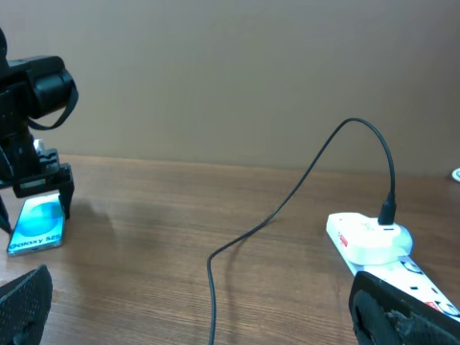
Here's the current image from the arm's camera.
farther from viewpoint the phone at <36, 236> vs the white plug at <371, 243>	phone
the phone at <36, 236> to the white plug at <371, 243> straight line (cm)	40.7
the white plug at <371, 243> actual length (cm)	9.7
